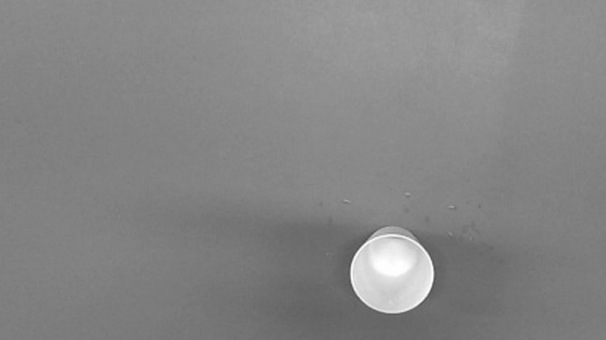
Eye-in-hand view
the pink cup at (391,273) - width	8.5 centimetres
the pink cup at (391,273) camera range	61.1 centimetres
